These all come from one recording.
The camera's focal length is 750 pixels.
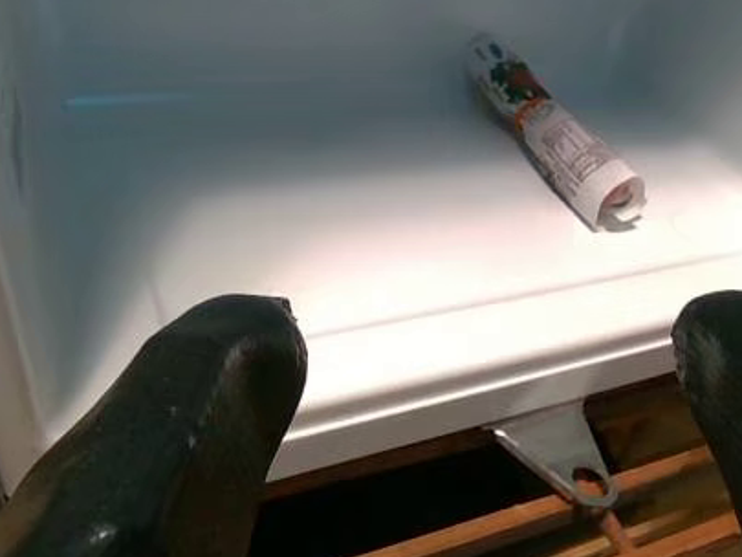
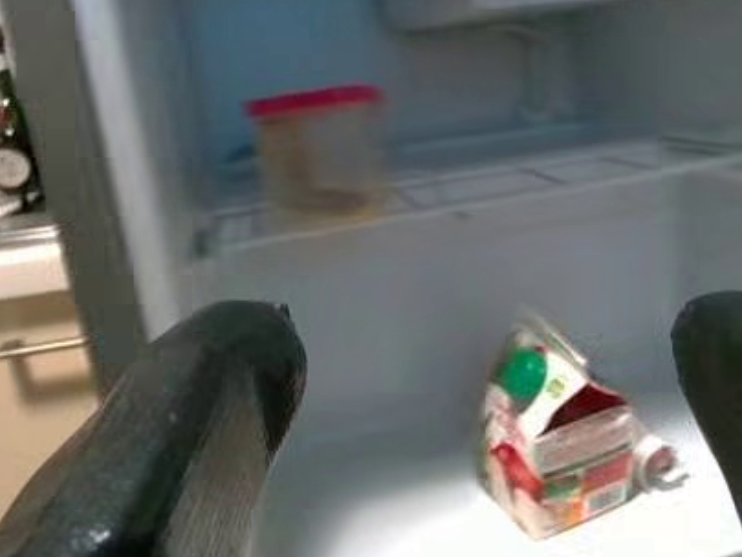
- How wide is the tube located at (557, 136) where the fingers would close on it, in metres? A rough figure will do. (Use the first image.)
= 0.03
